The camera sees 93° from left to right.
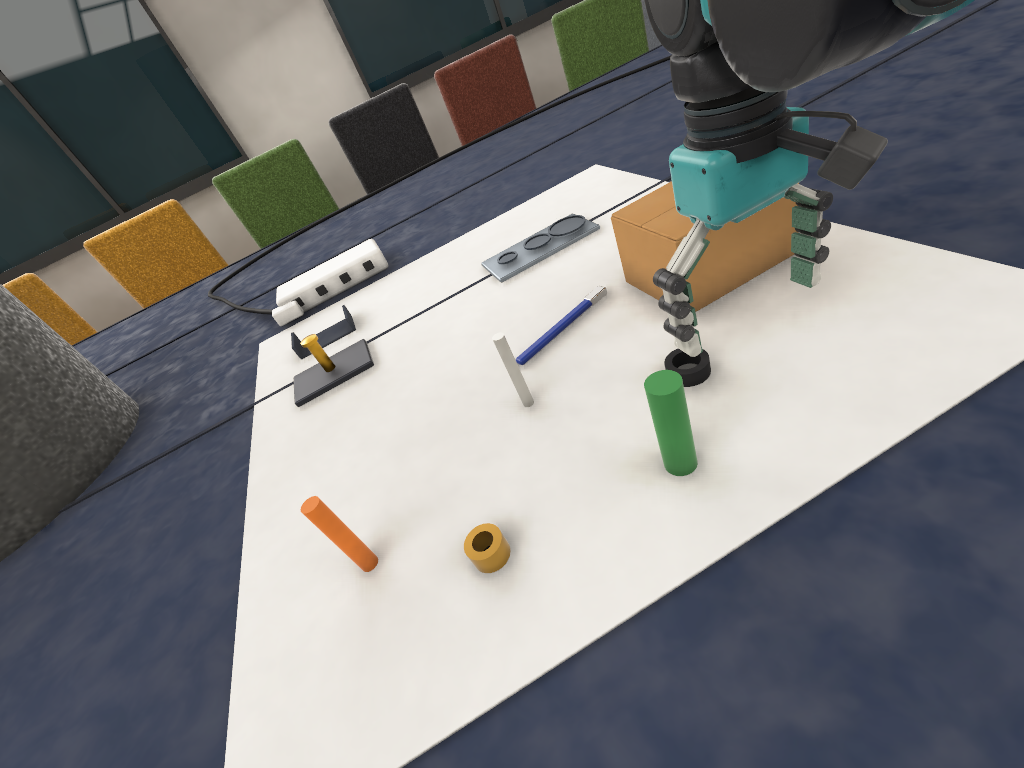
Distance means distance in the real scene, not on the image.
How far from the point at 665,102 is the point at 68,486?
4.435 feet

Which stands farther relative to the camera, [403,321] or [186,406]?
[186,406]

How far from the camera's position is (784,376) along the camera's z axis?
1.391ft

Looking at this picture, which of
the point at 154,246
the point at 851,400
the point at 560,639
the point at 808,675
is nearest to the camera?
the point at 808,675

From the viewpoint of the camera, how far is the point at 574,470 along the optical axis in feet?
1.406

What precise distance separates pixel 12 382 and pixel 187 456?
0.249m

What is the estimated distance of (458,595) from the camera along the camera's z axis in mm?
378

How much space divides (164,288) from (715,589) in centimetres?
273.4

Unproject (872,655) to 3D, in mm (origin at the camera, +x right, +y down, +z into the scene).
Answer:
(195, 147, 266)

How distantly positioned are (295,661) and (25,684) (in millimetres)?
322

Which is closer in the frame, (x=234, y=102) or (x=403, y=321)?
(x=403, y=321)

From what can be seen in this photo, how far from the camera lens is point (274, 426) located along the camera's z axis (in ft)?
2.185

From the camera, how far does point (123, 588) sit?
530 mm

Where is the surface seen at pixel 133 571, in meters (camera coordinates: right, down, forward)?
(-0.420, 0.208, 0.545)

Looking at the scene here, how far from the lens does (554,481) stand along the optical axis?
0.427 m

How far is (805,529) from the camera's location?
1.073 ft

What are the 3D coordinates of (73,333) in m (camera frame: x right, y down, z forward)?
(-1.911, -0.220, 2.140)

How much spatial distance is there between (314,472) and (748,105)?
1.729 feet

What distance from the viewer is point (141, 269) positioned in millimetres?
2247

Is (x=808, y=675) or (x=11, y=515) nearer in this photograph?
(x=808, y=675)

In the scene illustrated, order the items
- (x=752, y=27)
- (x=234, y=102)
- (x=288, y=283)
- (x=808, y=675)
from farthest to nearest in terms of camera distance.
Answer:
1. (x=234, y=102)
2. (x=288, y=283)
3. (x=808, y=675)
4. (x=752, y=27)

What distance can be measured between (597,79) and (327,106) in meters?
1.870

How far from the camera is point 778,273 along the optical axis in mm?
530
